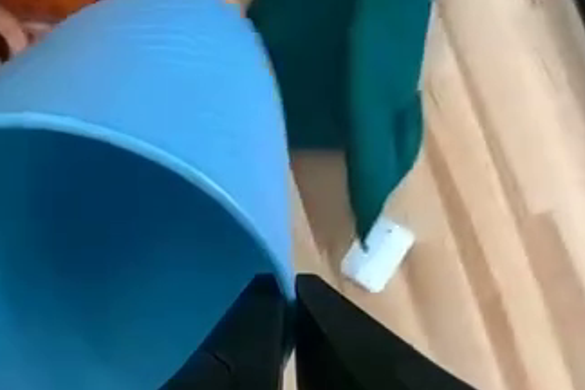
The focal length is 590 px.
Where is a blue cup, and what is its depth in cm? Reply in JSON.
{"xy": [71, 219], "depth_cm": 14.9}
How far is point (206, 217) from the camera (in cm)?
14.8
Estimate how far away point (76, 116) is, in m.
0.082
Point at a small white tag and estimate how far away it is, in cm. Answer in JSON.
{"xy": [372, 262], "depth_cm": 41.9}
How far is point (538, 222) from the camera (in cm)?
41.6
